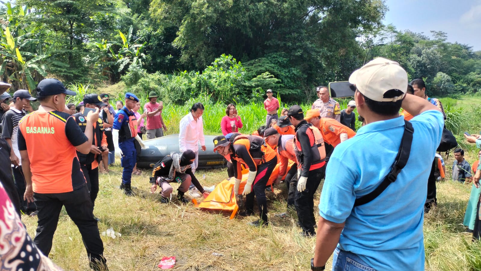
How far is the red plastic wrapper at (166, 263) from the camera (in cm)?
365.4
